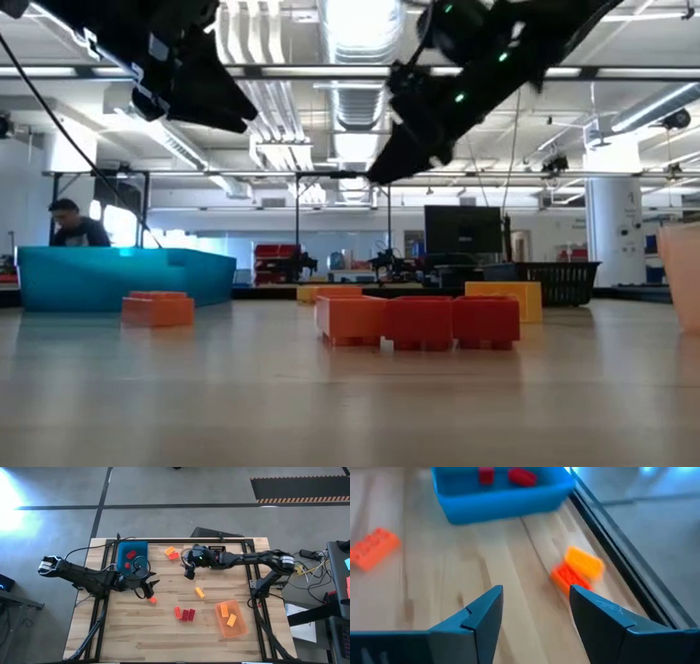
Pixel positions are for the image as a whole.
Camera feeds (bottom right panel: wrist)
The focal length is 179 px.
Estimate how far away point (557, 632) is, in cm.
24.8
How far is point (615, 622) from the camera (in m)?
0.07
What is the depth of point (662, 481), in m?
2.31
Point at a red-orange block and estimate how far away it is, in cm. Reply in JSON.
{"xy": [567, 575], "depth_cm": 27.7}
